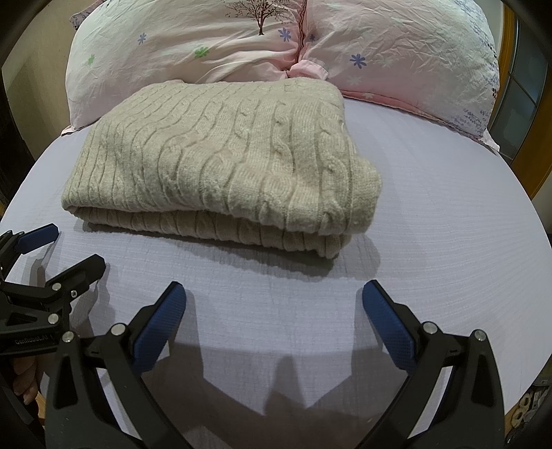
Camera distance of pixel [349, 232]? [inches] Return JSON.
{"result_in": 3.8}
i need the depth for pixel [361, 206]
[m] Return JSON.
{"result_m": 0.084}
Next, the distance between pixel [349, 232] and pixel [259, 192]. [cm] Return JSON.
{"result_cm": 4.6}
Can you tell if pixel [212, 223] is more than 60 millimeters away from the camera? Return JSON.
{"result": true}
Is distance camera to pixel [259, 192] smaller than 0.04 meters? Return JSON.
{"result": false}
